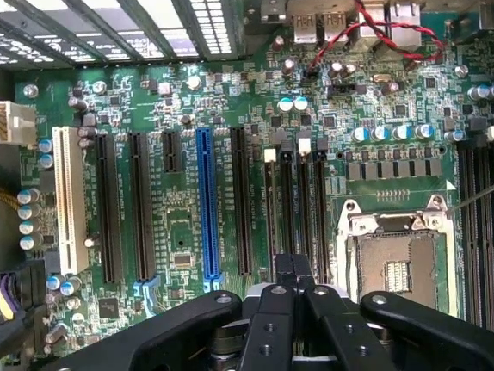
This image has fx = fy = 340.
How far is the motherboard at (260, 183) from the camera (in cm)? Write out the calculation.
Physical span: about 27.3 cm
Edges: (24, 206), (460, 164)
Span in pixels = sqrt((460 - 24)^2 + (206 - 164)^2) = 438 px
Depth = focal length * physical span / span in pixels = 340 * 27.3 / 438 = 21.2 cm
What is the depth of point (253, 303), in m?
0.111
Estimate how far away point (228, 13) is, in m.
0.146
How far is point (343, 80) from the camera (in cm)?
21.5
